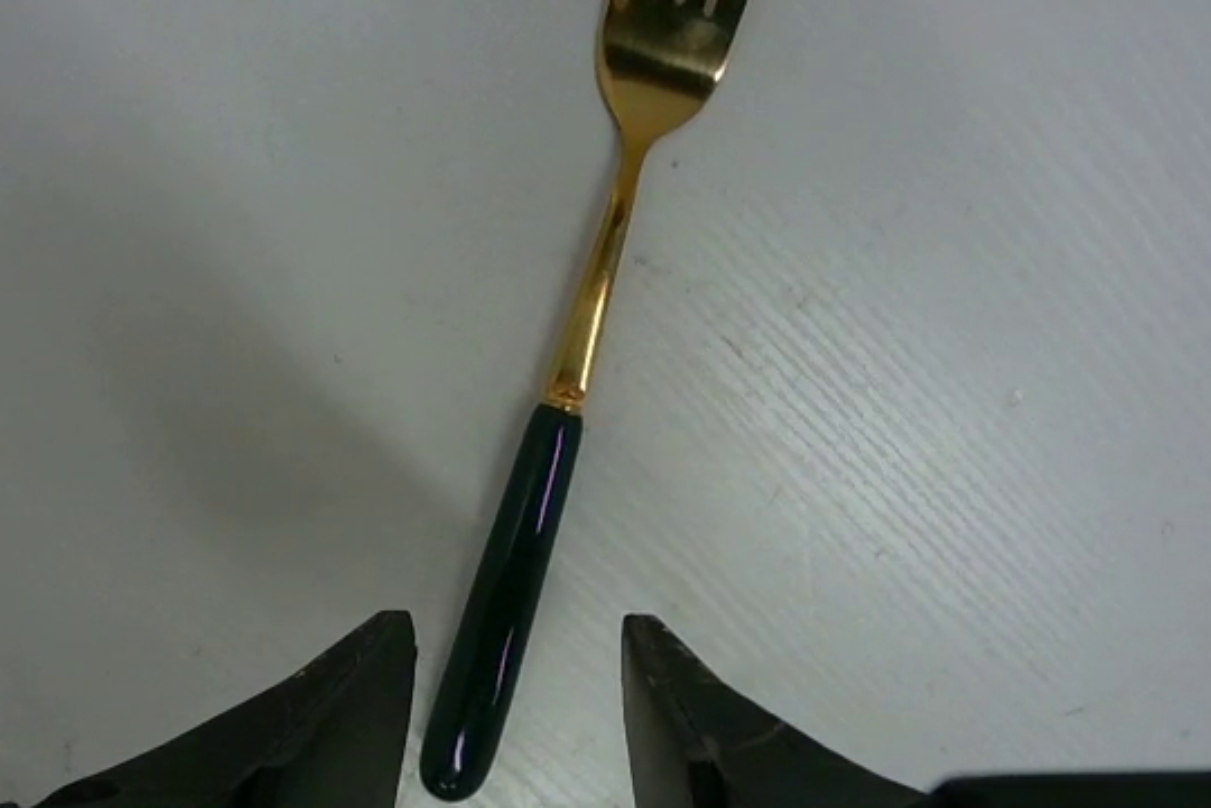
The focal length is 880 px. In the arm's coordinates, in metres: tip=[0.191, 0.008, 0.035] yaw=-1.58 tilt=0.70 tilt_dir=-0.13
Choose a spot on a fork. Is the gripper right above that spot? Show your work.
Fork: pixel (664, 39)
Going straight down, the gripper lands at: (521, 585)
Error right in the image ≈ 0.028 m
Error up in the image ≈ 0.101 m
Image right, in the arm's axes = (cos(yaw), sin(yaw)) = (cos(-1.58), sin(-1.58)) = (-0.009, -1.000)
Image up, in the arm's axes = (-sin(yaw), cos(yaw)) = (1.000, -0.009)
Move = error right × image right + error up × image up = 0.028 × (-0.009, -1.000) + 0.101 × (1.000, -0.009) = (0.101, -0.029) m
Goal = tip + move = (0.191, 0.008) + (0.101, -0.029) = (0.292, -0.021) m
Length of the move = √(0.101² + (-0.029)²) = 0.105 m
Lined up (within 0.02 m)? 0.105 ≥ 0.02, so no
